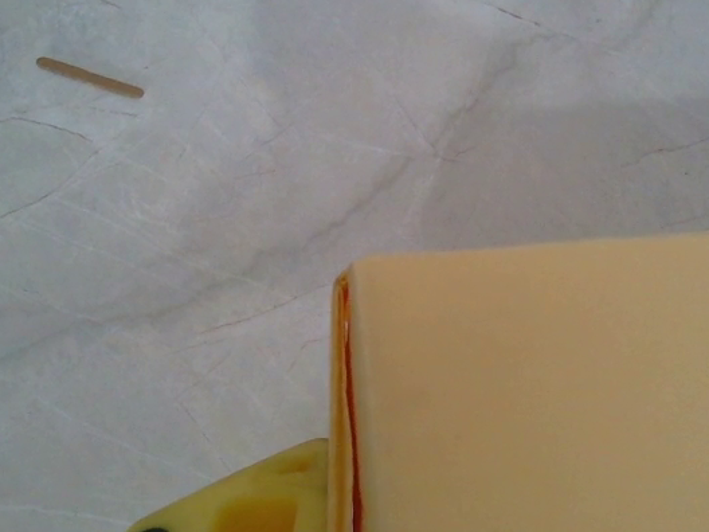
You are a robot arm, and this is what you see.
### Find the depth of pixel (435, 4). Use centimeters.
20.2 centimetres

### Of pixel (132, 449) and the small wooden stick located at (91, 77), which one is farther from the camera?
The small wooden stick located at (91, 77)

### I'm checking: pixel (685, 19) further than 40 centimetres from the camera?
No

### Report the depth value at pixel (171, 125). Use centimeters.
18.2 centimetres

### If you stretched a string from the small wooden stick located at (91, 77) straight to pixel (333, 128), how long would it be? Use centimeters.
8.7 centimetres

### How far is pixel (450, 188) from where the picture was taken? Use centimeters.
18.0 centimetres

